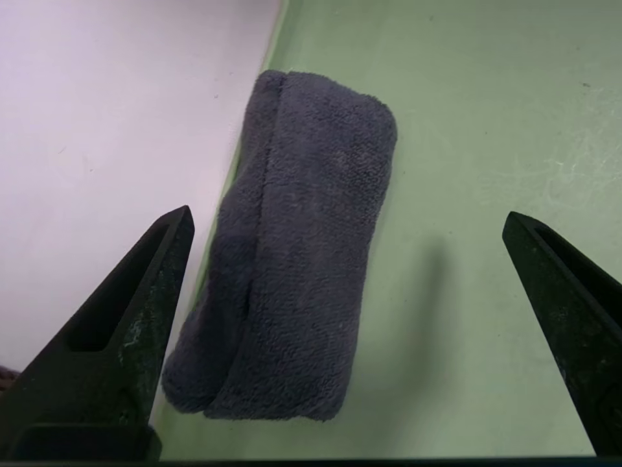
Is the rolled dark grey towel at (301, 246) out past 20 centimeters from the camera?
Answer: No.
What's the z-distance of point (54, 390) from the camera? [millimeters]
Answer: 66 millimeters.
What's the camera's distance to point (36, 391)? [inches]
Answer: 2.6 inches.
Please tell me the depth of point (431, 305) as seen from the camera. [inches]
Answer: 6.7 inches.
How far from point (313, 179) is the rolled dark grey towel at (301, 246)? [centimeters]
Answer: 2.1 centimeters.
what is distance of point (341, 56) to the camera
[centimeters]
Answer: 17.8 centimeters.
